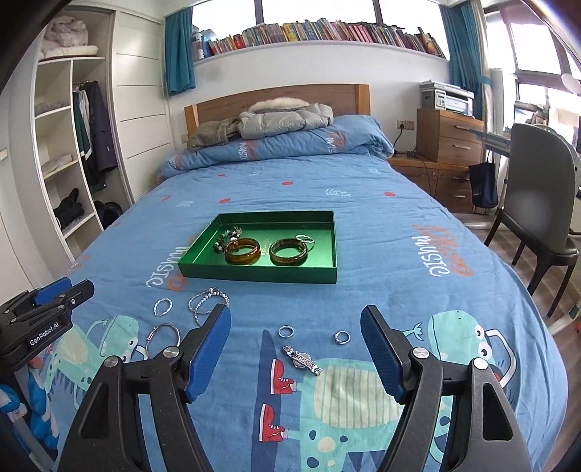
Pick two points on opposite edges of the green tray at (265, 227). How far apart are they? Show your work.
Physical span ≈ 31.3 cm
Opposite edges: (190, 247), (335, 247)
Span in pixels = 335 − 190 = 145 px
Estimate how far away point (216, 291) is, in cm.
37.2
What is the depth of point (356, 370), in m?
0.24
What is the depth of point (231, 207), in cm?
69.4
